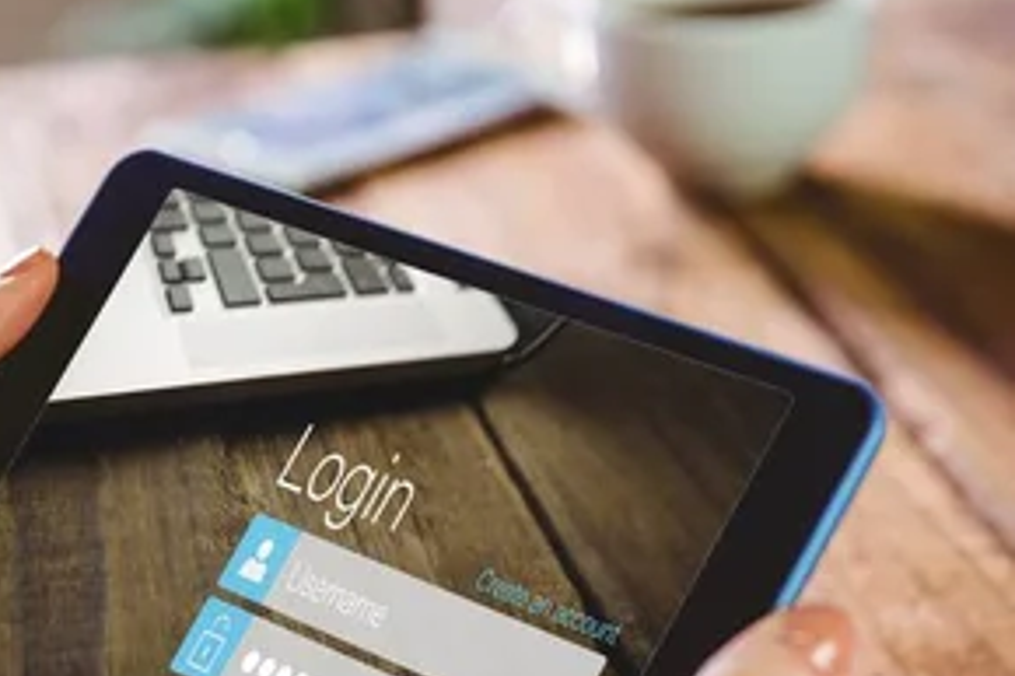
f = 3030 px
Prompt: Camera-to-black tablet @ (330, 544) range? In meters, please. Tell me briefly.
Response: Approximately 0.652 meters.

